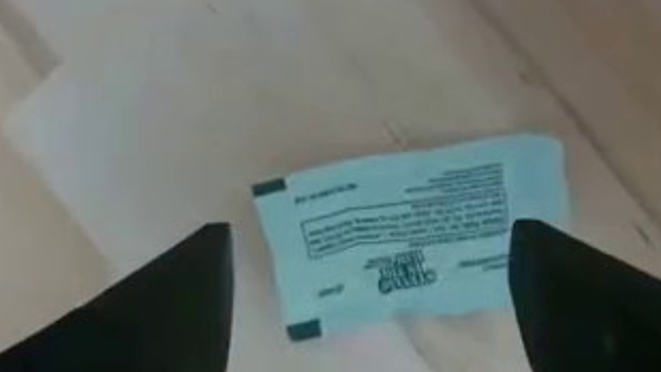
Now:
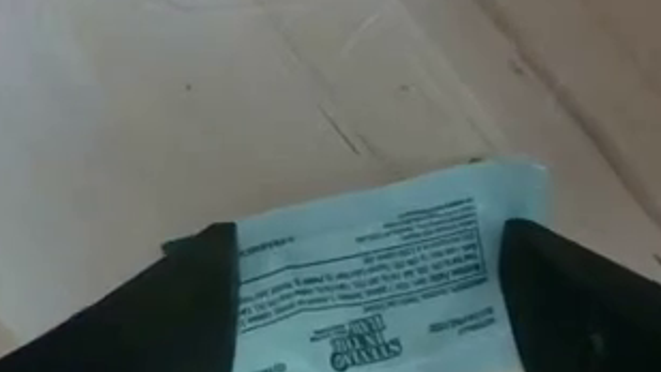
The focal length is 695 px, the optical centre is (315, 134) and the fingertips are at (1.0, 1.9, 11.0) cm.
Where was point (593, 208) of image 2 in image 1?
[588, 187]
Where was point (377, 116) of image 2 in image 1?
[411, 103]
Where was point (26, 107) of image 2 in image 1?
[141, 101]
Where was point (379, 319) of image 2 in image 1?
[420, 253]
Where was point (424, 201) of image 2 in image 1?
[463, 164]
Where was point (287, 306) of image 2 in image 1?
[348, 239]
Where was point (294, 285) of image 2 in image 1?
[354, 223]
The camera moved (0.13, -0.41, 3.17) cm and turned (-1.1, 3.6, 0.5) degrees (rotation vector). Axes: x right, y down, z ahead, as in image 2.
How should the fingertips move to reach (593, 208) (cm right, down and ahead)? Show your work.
Match in image 1: (588, 187)
Lens distortion: small
Corrected for the turn = (588, 187) rotated by (1.1, -3.6, -0.5) degrees = (539, 170)
Disparity in x = 539 - 593 = -54 px
Pixels from centre = 539 - 315 = 224 px
Depth = (focal length * move right - pixels from centre * move ahead) / disparity = (695 * 0.13 - 224 * 3.17) / (-54) = (90.35 - 710.08) / (-54) = -619.73 / (-54) = 11.5 cm
Right of the camera = (x - centre x) * depth / focal length = (593 - 315) * 11.5 / 695 = 4.6 cm
Down from the camera = (y - centre y) * depth / focal length = (208 - 134) * 11.5 / 695 = 1.2 cm
Offset = (right, down, depth) - fingertips = (4.6, 1.2, 11.5) - (1.0, 1.9, 11.0) = (3.6, -0.7, 0.5) cm
Between the fingers? maybe
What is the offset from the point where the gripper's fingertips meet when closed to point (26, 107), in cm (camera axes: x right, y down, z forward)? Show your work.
Match in image 1: (141, 101)
Lens distortion: small
Corrected for the turn = (141, 101) rotated by (1.1, -3.6, -0.5) degrees = (93, 89)
Disparity in x = 93 - 26 = 67 px
Pixels from centre = 93 - 315 = -222 px
Depth = (focal length * move right - pixels from centre * move ahead) / disparity = (695 * 0.13 - (-222) * 3.17) / 67 = (90.35 - (-703.74)) / 67 = 794.09 / 67 = 11.9 cm
Right of the camera = (x - centre x) * depth / focal length = (26 - 315) * 11.9 / 695 = -4.9 cm
Down from the camera = (y - centre y) * depth / focal length = (107 - 134) * 11.9 / 695 = -0.5 cm
Offset = (right, down, depth) - fingertips = (-4.9, -0.5, 11.9) - (1.0, 1.9, 11.0) = (-5.9, -2.4, 0.9) cm
Between the fingers? no
